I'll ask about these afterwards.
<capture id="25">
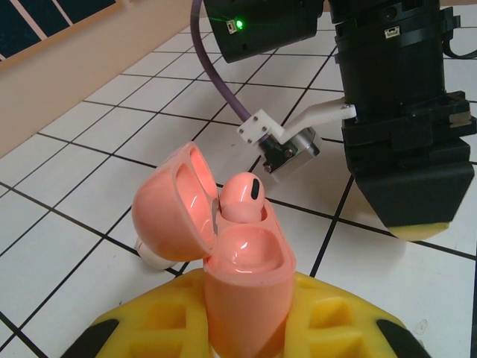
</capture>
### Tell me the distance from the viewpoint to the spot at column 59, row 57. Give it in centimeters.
Around 49.9 cm

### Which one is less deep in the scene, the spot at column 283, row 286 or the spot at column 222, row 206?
The spot at column 283, row 286

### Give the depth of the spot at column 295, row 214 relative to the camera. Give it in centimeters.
Around 26.5 cm

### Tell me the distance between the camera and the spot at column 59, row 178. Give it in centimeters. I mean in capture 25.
Around 38.5 cm

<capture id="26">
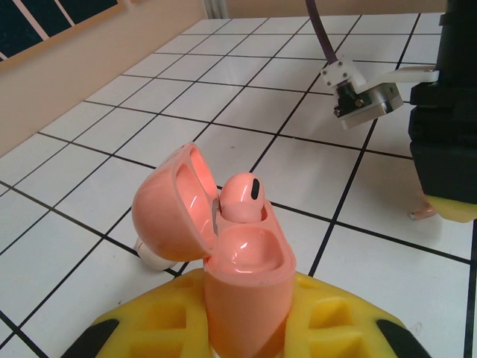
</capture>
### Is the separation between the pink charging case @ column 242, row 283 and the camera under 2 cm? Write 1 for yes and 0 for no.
0

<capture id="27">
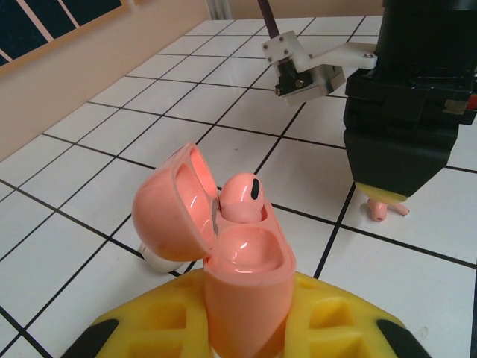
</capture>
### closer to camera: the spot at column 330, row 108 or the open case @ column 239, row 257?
The open case @ column 239, row 257

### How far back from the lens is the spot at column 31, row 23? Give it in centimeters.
Around 45.2 cm

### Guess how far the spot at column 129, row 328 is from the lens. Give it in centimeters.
Around 6.0 cm

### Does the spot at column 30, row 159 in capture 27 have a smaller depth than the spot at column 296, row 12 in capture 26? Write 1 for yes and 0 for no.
1

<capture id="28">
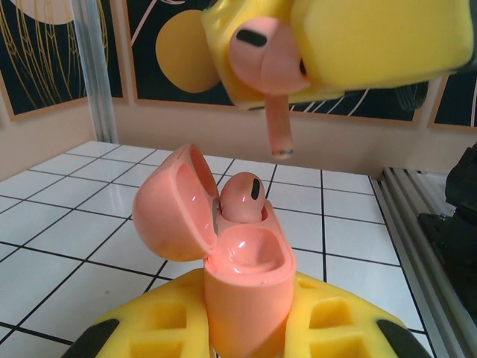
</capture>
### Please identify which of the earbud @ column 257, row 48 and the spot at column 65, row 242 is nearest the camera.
The earbud @ column 257, row 48

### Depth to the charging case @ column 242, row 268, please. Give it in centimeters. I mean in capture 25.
Around 6.7 cm

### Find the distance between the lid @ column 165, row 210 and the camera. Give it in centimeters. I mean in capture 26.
Around 5.8 cm

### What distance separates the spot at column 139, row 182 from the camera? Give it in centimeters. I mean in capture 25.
Around 34.5 cm

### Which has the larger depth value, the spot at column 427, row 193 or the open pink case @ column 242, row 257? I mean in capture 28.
The spot at column 427, row 193

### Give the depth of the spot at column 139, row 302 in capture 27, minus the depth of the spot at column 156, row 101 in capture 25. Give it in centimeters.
-40.9 cm

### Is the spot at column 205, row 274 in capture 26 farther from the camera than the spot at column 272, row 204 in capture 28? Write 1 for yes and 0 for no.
0

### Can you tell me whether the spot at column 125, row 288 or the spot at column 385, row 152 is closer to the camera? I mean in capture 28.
The spot at column 125, row 288

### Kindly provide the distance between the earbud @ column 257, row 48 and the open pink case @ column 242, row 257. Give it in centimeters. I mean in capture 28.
Around 4.8 cm

